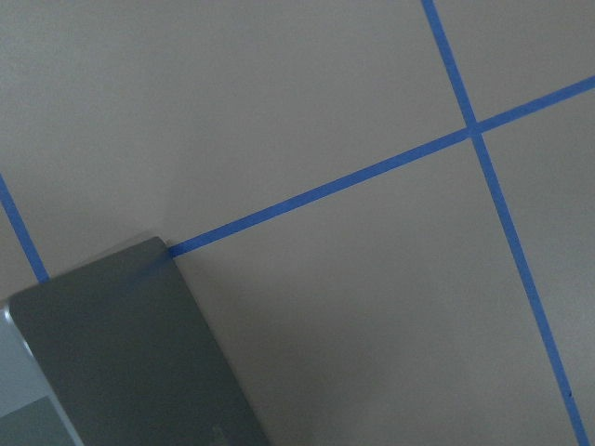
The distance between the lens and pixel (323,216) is 0.385 m.
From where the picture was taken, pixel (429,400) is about 0.404 m away.
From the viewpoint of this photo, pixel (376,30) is 0.372 m away.
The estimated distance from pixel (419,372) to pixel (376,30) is 0.310 m.
